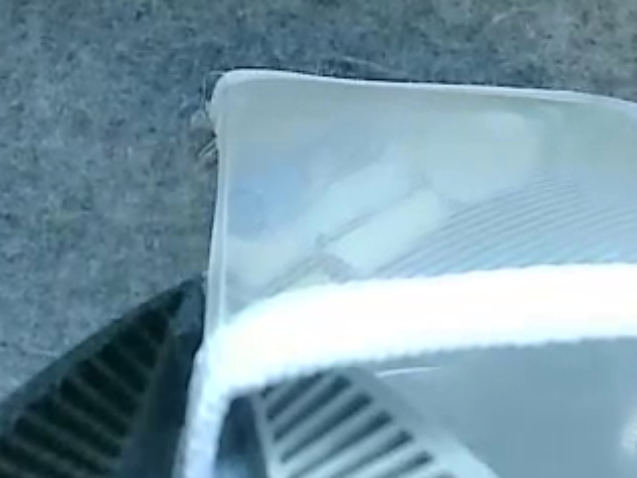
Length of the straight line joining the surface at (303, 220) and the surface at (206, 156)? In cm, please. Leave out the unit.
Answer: 4.5
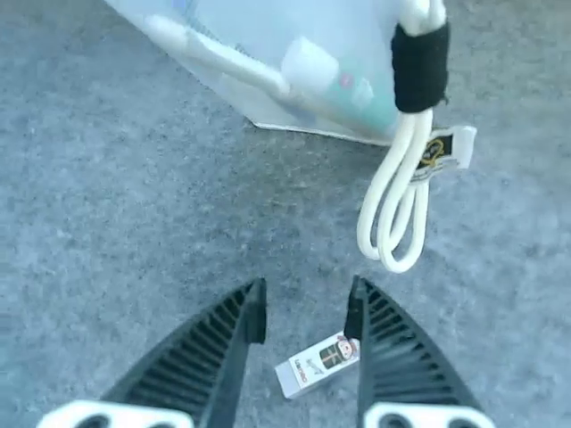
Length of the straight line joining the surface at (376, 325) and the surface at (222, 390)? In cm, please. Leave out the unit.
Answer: 4.2
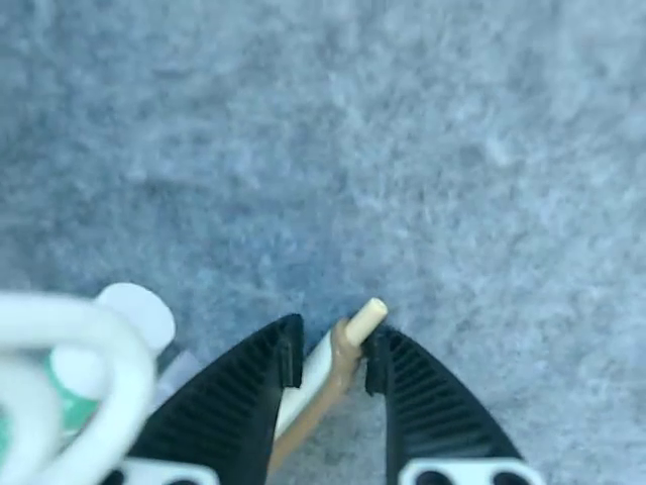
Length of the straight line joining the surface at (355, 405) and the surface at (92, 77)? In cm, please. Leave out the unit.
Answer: 10.6
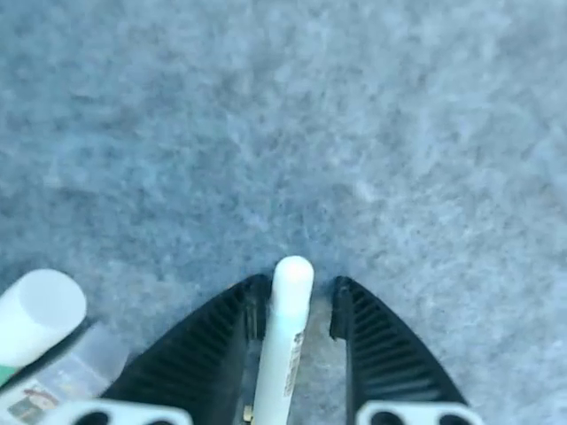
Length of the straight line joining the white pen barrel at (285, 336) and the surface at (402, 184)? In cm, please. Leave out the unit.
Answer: 5.4
